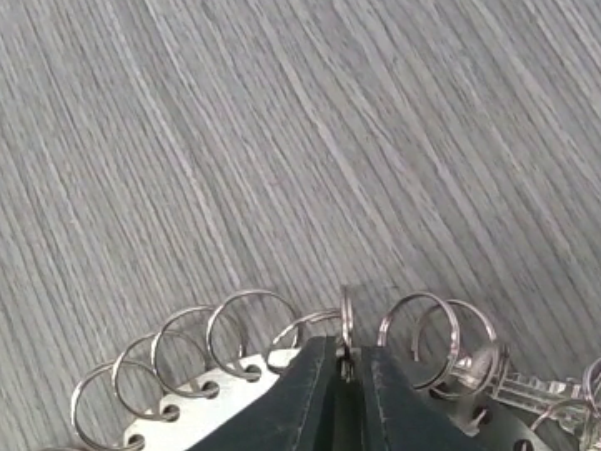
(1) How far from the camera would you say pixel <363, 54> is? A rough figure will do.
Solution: Depth: 17 cm.
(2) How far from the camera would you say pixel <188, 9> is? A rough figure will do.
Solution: Depth: 19 cm.
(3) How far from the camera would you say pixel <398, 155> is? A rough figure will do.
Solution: Depth: 16 cm.
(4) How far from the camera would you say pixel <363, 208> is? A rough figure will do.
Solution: Depth: 16 cm.
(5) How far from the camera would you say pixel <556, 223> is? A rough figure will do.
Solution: Depth: 15 cm.
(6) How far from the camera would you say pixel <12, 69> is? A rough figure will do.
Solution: Depth: 19 cm.
